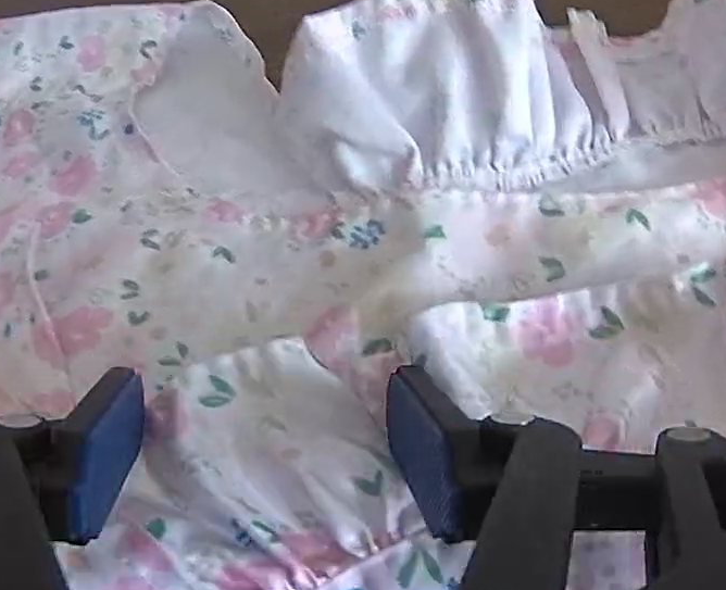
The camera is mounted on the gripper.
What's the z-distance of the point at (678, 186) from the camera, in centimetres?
About 22 cm.
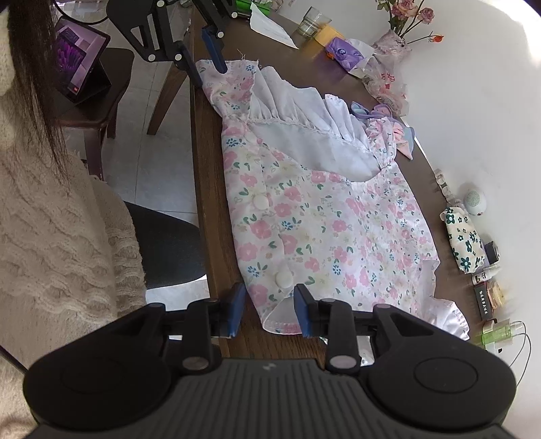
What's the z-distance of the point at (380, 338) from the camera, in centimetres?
About 7 cm.
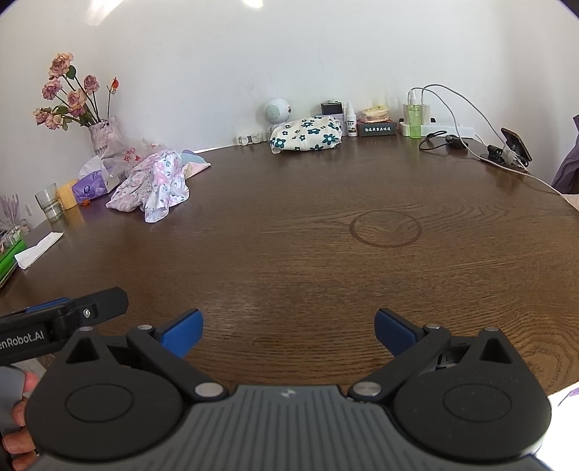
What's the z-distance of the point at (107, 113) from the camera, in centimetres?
About 75 cm.
